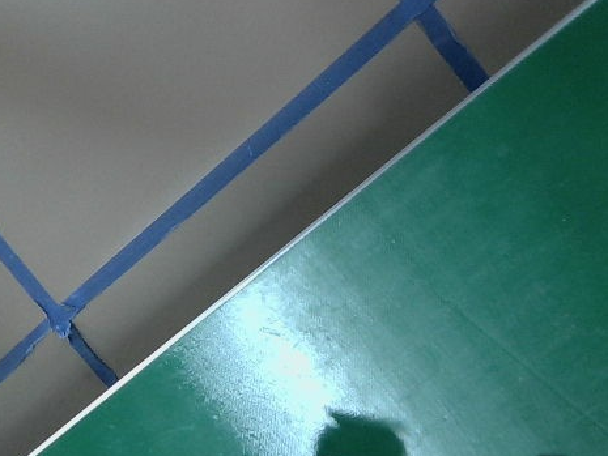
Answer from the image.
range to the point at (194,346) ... 0.24 meters
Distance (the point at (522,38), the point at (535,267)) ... 0.11 meters
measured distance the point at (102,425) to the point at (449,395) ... 0.14 meters
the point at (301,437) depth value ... 0.24 meters
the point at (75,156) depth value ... 0.31 meters
